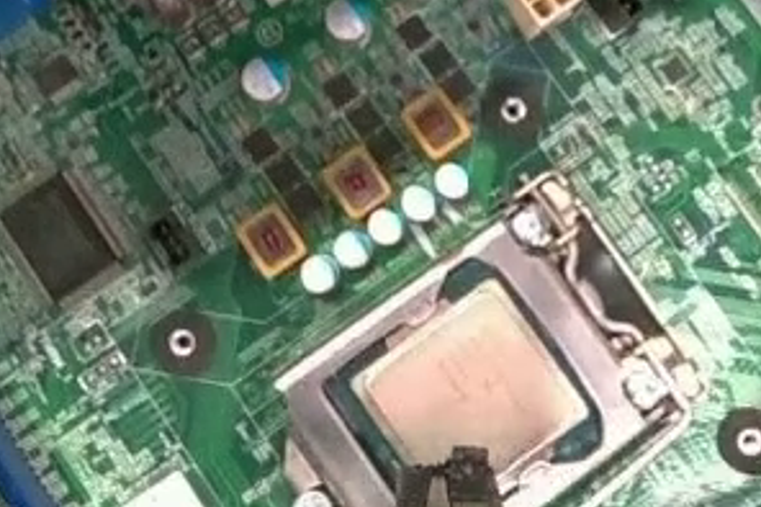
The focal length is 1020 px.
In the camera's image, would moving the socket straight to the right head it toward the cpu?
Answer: yes
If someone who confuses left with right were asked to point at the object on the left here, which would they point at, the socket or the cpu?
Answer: the cpu
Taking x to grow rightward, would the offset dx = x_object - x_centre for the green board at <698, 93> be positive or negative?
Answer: positive
